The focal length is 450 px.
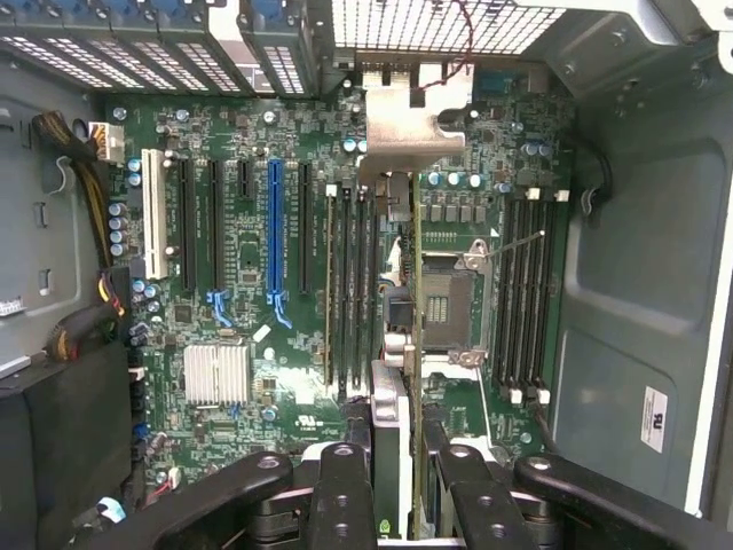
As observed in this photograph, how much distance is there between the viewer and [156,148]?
1.000 ft

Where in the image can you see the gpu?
[392, 344]

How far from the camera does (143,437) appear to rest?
33.0 centimetres

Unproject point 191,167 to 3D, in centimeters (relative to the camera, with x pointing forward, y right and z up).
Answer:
(30.3, -11.7, 7.6)

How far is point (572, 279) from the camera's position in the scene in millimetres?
320

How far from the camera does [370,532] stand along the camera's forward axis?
73 millimetres

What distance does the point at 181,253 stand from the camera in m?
0.308

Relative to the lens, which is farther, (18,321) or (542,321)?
(542,321)

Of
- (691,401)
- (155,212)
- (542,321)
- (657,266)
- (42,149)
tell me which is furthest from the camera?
(542,321)

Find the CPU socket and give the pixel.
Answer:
[446,292]

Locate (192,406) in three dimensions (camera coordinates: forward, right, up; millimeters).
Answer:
(329, -126, -92)

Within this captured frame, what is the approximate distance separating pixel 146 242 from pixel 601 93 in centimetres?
29.3

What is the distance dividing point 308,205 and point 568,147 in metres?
0.186

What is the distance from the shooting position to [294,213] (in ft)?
1.025

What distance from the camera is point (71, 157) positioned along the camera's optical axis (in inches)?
9.81

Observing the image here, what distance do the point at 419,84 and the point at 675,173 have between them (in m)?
0.149

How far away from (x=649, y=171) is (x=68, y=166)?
1.078 ft

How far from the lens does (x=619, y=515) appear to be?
0.083m

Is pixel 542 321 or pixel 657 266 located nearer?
pixel 657 266
